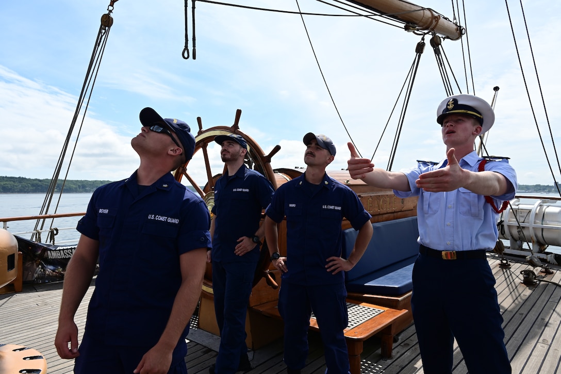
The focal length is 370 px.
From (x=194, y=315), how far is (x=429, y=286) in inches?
104

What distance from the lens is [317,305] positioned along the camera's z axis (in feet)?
7.16

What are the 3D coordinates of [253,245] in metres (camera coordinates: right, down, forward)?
(-0.19, 0.40, 2.53)

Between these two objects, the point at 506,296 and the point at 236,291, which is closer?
the point at 236,291

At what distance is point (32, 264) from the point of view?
4.89m

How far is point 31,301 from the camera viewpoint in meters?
4.23

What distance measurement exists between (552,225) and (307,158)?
18.4 feet

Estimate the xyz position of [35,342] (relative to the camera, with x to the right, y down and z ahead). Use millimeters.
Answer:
(-2083, 1322, 3131)

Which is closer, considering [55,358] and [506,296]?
[55,358]

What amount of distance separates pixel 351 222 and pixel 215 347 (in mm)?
1548

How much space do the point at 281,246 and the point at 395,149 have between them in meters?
4.07

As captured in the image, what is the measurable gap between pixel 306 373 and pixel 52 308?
3.05 m

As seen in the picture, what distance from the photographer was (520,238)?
6.30 meters

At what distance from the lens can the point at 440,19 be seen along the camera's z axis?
20.2ft

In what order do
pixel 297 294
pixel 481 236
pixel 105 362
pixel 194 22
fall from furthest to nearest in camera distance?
pixel 194 22, pixel 297 294, pixel 481 236, pixel 105 362

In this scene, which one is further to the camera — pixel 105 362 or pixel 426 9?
pixel 426 9

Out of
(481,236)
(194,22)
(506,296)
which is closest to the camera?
(481,236)

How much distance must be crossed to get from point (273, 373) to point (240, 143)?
1.64 m

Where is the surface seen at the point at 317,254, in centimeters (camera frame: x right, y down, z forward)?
(22, 41, 221)

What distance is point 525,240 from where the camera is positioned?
6.20 meters

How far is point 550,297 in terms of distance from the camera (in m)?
4.21

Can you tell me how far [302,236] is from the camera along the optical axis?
2266mm

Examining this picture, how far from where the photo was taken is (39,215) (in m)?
5.39
